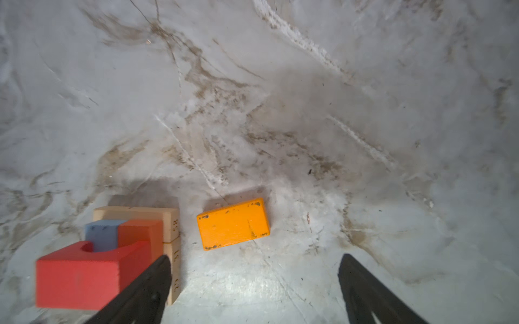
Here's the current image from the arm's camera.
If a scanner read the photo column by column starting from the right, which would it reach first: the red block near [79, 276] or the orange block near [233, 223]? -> the orange block
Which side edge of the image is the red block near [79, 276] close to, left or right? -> left
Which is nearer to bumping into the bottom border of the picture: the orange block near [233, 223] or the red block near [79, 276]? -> the red block
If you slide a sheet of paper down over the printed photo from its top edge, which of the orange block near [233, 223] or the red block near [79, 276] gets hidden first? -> the orange block
